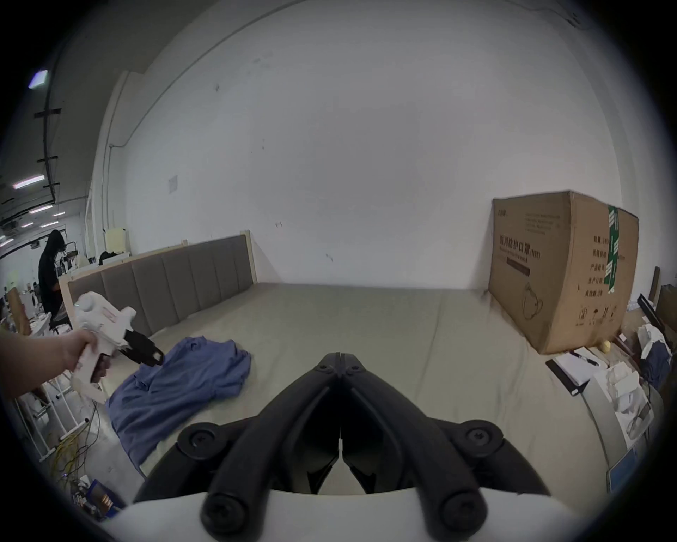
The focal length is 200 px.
| camera-to-point at column 164, row 225 distance | 1.68 m. |
| the point at column 481, row 308 depth estimate | 0.73 m. |
| which farther the point at column 404, row 236 or the point at column 292, row 211 | The point at column 292, row 211. |
| direct distance the point at column 438, row 282–the point at column 383, row 263 | 0.32 m. |
